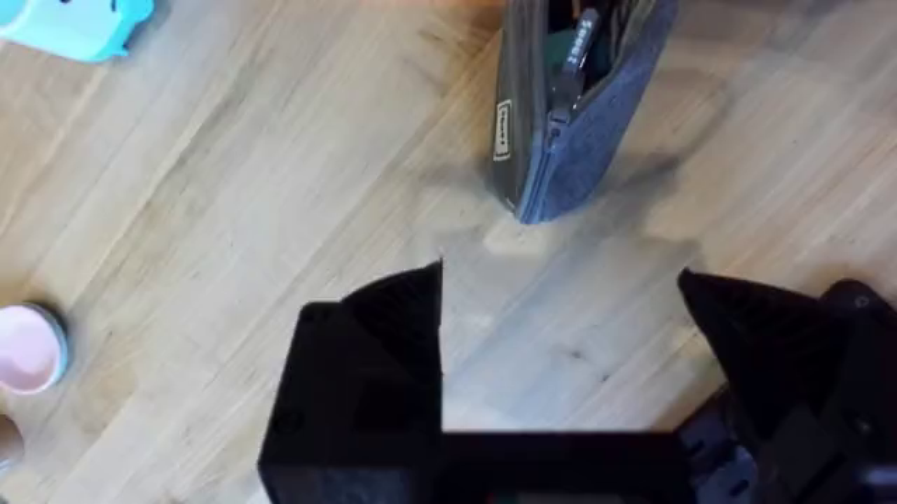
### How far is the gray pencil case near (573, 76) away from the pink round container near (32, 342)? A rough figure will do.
20 in

